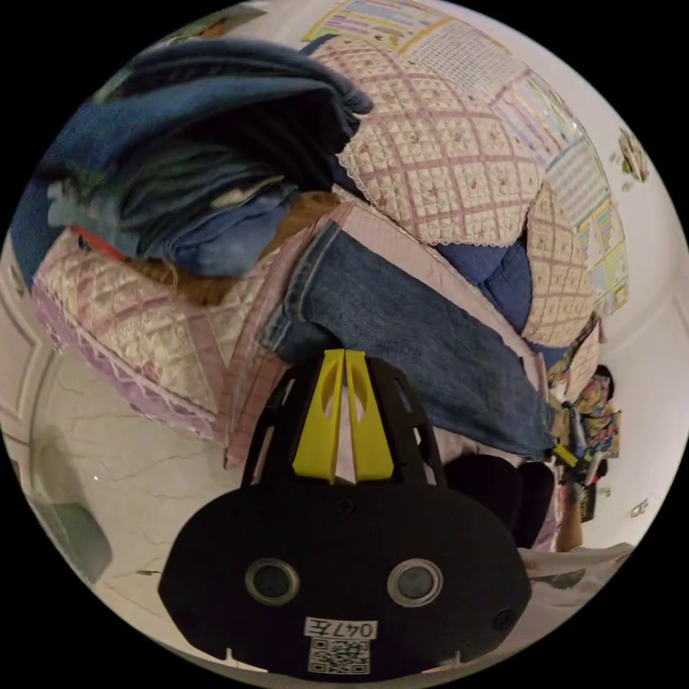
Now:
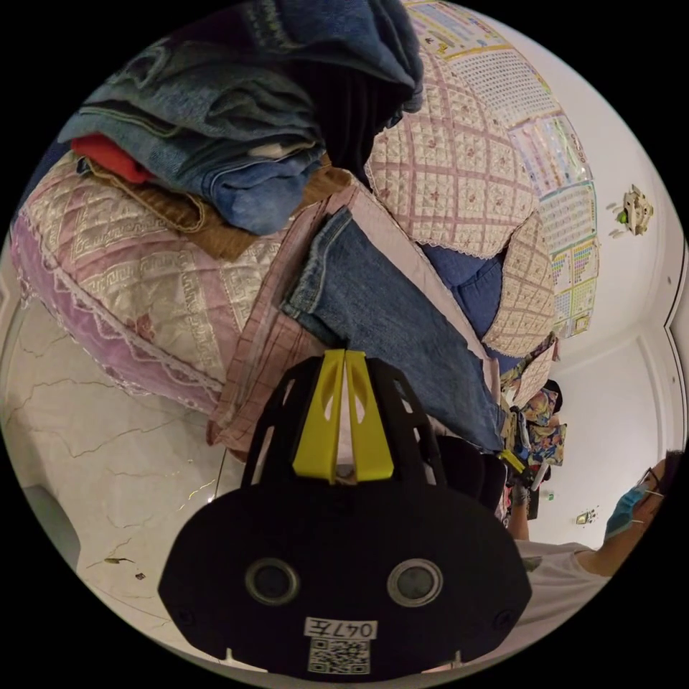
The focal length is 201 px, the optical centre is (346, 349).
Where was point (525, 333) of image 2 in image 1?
[565, 319]
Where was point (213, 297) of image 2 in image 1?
[201, 340]
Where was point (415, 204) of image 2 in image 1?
[416, 205]
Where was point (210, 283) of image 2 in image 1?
[198, 328]
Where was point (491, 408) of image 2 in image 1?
[538, 406]
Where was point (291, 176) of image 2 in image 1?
[261, 214]
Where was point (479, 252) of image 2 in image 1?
[497, 240]
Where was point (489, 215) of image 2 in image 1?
[497, 198]
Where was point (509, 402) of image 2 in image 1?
[560, 398]
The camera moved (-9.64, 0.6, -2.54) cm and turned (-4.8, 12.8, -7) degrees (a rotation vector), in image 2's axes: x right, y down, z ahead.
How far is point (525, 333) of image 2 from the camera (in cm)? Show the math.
Same point in image 1: (565, 319)
Lens distortion: too large to triangulate
Depth by eye ≈ 145.8 cm
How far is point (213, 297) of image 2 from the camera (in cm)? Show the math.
Same point in image 1: (201, 340)
Lens distortion: too large to triangulate
Depth by eye ≈ 23.9 cm
